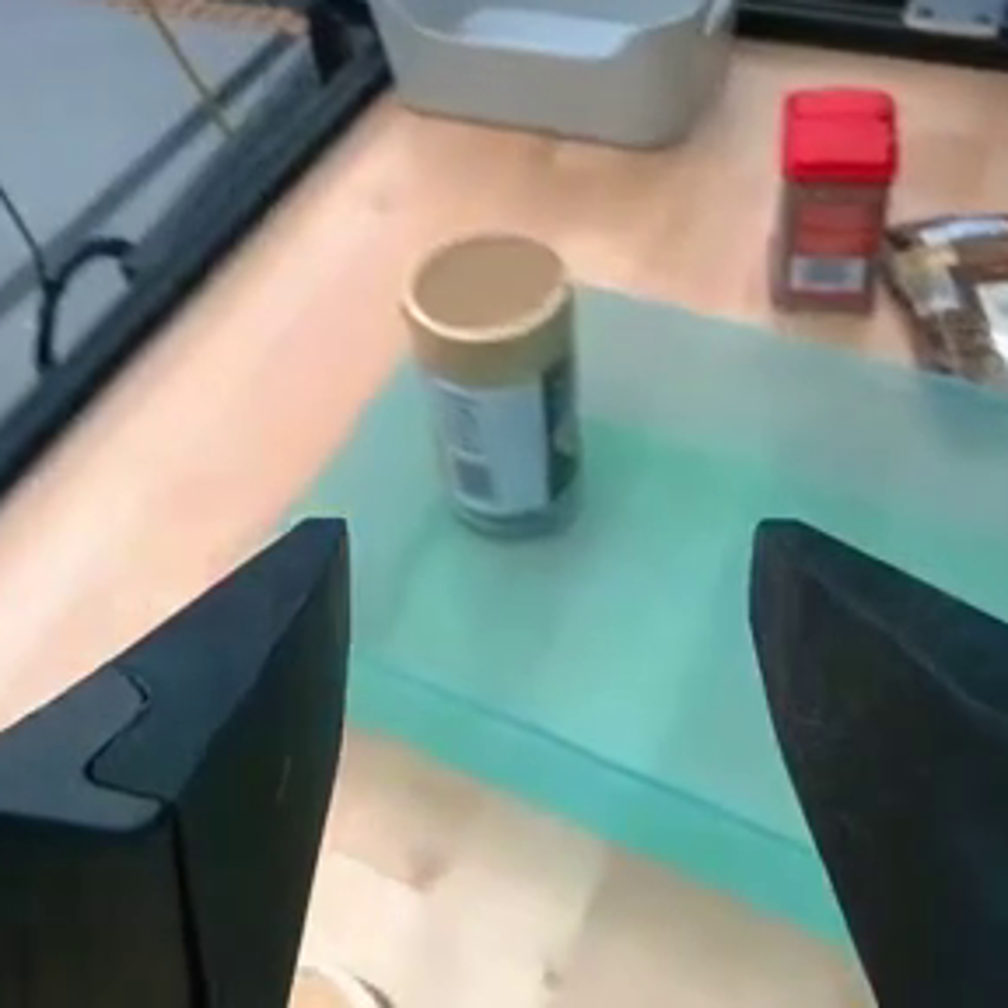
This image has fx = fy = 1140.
20 mm of clearance, enough for the tan jar? Yes or no?
no
How long is the tan jar please, in mm? Roughly is fine.
114 mm
distance from camera to the tan jar, in mm? Roughly is fine.
385 mm
What distance is the teal tray from the camera at, in mm? Roughly is fine.
423 mm
Give me the direct distance from the teal tray at x=957, y=505 to the tan jar at x=488, y=379. Measure in mm. Roughly is fine.
187 mm
